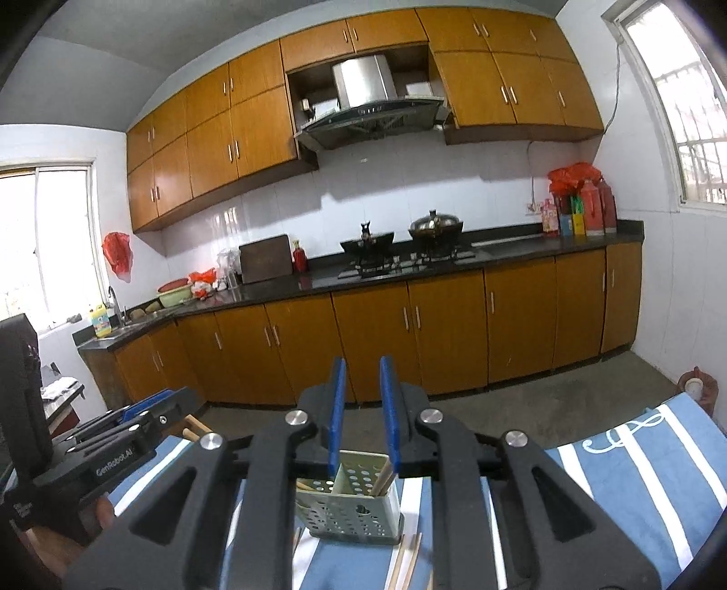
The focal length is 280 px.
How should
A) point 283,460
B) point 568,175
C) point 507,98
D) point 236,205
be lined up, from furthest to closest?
point 236,205
point 568,175
point 507,98
point 283,460

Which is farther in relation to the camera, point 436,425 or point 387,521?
point 387,521

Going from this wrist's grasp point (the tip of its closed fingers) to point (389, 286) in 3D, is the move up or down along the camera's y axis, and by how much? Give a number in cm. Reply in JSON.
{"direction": "up", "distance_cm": 8.5}

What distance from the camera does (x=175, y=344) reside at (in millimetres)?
1570

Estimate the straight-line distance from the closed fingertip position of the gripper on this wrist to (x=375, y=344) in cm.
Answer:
133.1

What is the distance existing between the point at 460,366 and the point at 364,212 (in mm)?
1160

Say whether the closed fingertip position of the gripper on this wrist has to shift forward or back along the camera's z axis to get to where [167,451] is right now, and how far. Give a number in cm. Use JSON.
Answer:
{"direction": "forward", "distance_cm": 34.0}

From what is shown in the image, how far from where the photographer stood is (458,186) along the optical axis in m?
1.70

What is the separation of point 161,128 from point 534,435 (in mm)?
3149

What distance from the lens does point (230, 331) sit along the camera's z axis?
5.084 ft

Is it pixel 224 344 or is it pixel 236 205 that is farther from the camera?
pixel 236 205

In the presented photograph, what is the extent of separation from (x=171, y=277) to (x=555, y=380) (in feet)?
10.47

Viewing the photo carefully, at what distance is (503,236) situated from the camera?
1.72 metres

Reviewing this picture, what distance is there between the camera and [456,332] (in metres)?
1.37

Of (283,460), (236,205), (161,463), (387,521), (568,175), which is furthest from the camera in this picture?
(236,205)

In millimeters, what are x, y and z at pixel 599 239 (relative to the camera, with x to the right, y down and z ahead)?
(1381, -328, 1167)

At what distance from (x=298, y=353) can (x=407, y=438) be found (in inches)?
59.84

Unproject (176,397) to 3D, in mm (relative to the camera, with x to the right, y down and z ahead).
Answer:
(-133, 73, 158)

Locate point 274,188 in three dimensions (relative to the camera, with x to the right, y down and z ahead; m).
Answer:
(-0.647, -0.794, 1.887)

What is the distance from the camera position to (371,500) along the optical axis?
8.73 inches

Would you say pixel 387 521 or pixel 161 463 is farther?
pixel 161 463

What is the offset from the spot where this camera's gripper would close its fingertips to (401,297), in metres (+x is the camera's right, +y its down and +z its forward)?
(0.190, -0.030, 1.227)

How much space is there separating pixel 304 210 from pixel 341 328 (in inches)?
37.35

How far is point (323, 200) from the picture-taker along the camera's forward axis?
1.86 metres

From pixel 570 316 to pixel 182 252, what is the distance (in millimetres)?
2969

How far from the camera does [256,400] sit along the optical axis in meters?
1.68

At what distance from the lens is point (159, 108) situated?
4.693 ft
